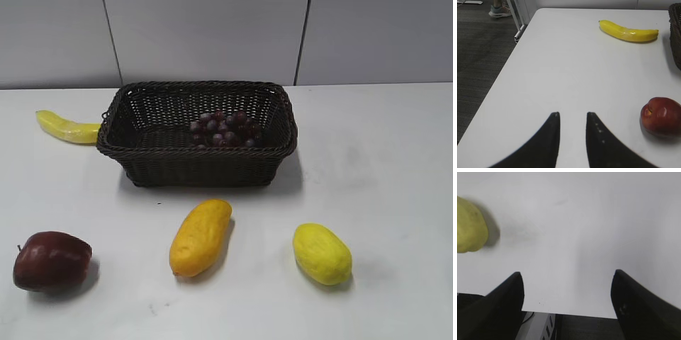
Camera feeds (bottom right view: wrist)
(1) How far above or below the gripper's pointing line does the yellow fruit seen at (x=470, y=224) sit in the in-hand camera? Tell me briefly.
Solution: Target offset 1.1 centimetres up.
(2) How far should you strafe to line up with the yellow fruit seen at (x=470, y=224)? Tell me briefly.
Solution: 12.3 centimetres left, more or less.
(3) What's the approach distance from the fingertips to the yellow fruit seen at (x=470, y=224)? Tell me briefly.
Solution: About 11.9 centimetres.
